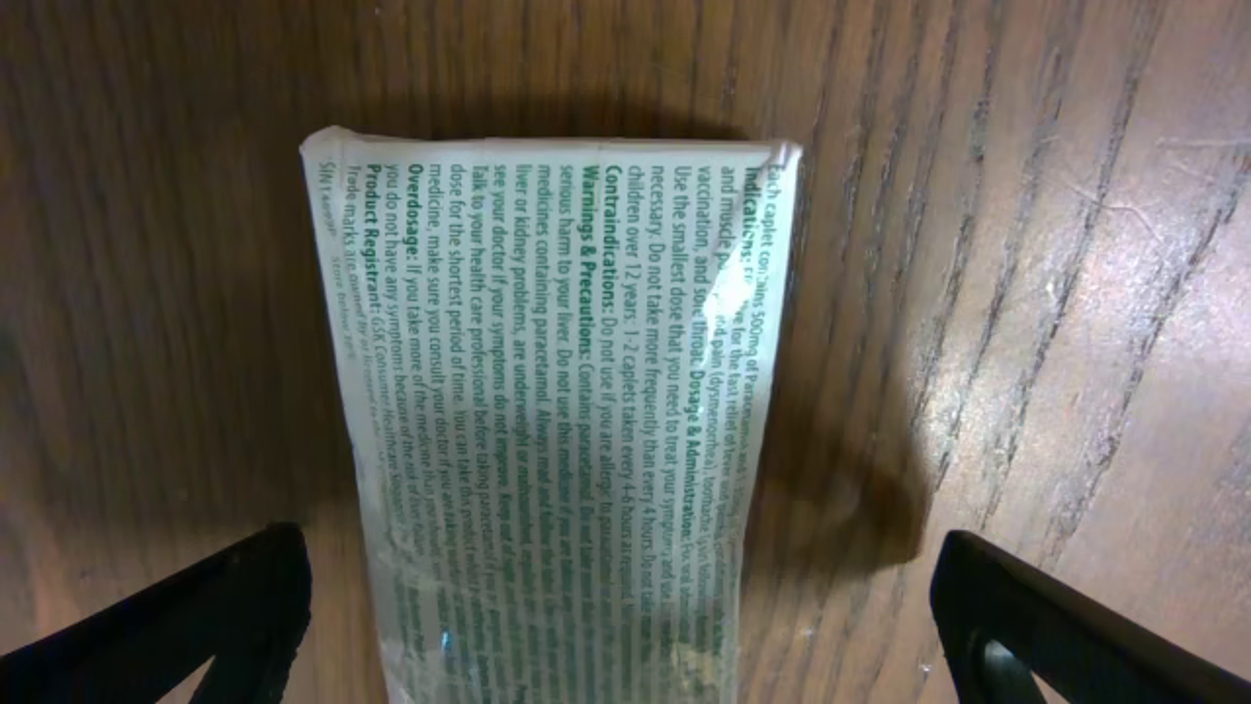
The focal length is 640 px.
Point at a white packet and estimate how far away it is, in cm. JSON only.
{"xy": [554, 270], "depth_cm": 6.1}
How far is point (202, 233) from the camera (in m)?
0.092
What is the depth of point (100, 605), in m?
0.118
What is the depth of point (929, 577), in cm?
10.4
